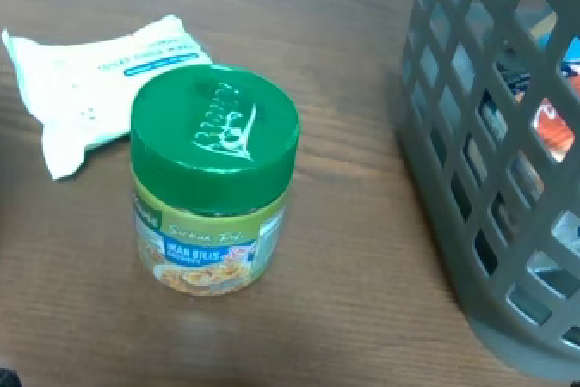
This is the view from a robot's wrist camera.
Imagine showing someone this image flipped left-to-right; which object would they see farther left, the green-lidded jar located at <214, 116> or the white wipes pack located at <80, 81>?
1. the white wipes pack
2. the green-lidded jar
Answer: 2.
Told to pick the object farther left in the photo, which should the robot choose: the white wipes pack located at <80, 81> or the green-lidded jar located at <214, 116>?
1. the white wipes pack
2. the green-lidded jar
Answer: 1.
